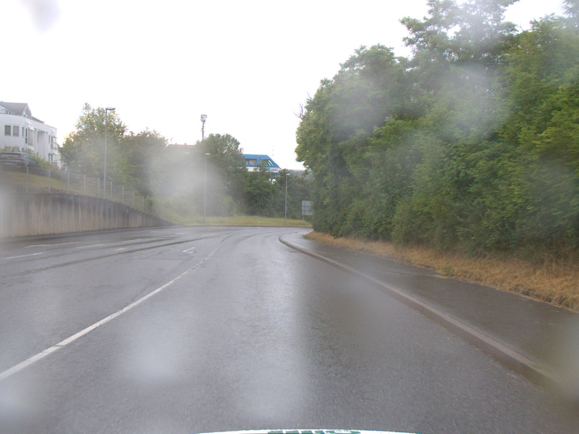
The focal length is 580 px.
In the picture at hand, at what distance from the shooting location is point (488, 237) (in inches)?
592

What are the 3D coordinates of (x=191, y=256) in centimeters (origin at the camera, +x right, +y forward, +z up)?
(-353, 2117, -136)

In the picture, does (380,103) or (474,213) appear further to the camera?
(380,103)

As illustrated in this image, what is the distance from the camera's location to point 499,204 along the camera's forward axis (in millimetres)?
14350

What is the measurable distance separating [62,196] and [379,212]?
58.6 ft

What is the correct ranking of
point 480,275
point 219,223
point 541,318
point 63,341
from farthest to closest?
point 219,223
point 480,275
point 541,318
point 63,341

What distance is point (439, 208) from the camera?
17424 millimetres

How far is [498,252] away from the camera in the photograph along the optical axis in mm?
14429

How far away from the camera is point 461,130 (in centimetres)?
2023

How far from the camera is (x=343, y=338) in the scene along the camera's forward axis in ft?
24.1

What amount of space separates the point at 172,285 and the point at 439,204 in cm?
860

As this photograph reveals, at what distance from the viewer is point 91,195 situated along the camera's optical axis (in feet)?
121

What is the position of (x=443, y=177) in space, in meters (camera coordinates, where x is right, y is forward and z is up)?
(4.79, 18.16, 1.17)

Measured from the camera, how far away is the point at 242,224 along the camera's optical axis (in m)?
76.4

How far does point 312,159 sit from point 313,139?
9.09 m

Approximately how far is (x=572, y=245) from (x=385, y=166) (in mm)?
16347

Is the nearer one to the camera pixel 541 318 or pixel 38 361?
pixel 38 361

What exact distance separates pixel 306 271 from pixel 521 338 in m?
9.98

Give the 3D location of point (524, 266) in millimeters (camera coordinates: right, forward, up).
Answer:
(5098, 12747, -1032)

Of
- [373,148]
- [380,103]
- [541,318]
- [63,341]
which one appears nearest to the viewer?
[63,341]

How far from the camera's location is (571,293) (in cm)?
979

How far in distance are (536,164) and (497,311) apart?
12.9 feet

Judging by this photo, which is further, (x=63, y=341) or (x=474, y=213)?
(x=474, y=213)
